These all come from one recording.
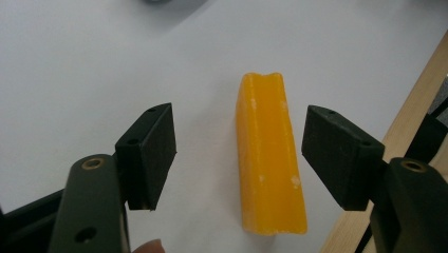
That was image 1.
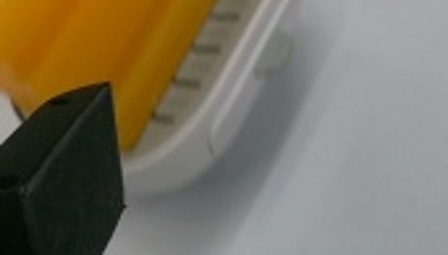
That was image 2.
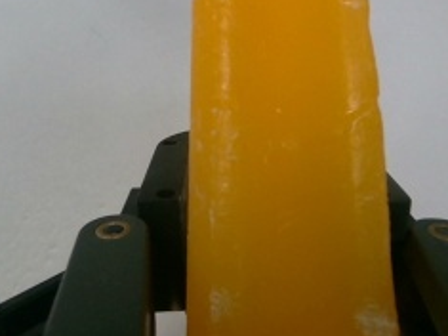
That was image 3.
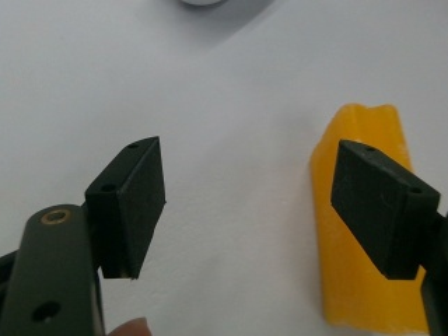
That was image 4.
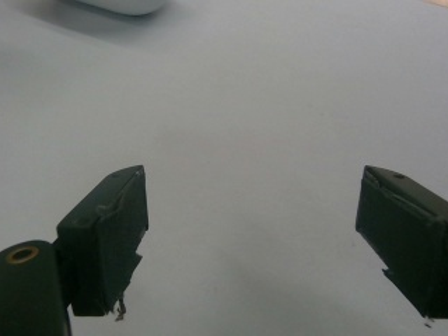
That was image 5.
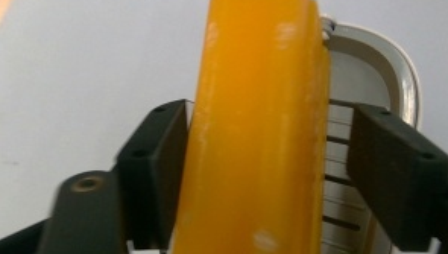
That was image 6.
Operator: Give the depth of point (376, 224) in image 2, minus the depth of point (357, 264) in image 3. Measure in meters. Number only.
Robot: 0.159
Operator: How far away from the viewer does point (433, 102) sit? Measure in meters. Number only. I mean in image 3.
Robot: 0.185
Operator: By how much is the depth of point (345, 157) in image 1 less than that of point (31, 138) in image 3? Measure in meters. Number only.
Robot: 0.086
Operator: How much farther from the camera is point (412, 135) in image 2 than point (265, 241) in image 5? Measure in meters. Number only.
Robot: 0.089
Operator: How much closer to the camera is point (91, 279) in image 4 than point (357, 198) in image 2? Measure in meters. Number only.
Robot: 0.177
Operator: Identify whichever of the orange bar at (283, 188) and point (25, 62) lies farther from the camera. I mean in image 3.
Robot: point (25, 62)
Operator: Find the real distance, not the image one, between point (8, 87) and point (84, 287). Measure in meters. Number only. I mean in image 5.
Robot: 0.198
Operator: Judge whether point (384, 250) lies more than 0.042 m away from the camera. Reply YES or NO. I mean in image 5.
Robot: YES
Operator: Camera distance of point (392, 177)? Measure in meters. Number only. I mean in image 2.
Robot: 0.236
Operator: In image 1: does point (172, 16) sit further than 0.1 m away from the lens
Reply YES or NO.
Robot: YES
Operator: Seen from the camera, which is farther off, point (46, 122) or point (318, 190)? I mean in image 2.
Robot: point (318, 190)
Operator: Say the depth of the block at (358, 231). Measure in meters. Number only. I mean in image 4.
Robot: 0.093
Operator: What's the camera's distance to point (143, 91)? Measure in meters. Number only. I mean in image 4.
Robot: 0.235
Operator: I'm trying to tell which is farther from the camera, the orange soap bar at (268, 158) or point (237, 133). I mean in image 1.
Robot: point (237, 133)
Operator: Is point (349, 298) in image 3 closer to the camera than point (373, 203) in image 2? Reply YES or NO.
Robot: YES
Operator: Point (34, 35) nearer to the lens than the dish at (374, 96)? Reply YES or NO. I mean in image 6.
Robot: NO
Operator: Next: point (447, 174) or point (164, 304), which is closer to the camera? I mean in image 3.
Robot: point (164, 304)
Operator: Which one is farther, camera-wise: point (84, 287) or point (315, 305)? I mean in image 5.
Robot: point (315, 305)
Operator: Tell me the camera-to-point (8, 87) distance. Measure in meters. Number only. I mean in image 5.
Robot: 0.208
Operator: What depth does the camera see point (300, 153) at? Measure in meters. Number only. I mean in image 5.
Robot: 0.190
